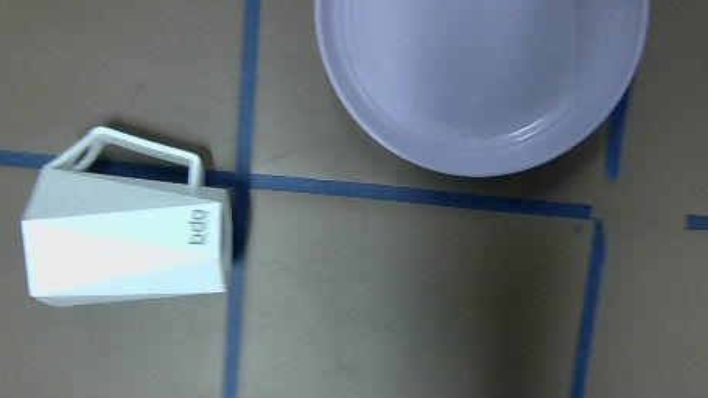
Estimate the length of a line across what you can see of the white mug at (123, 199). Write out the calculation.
True size ≈ 10.7 cm
Edges: (118, 129), (131, 298)
Size in the image = √((131 − 118)² + (298 − 129)²) = 169 px
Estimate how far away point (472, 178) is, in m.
0.47
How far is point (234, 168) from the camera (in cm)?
47.1
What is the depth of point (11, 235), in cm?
47.6
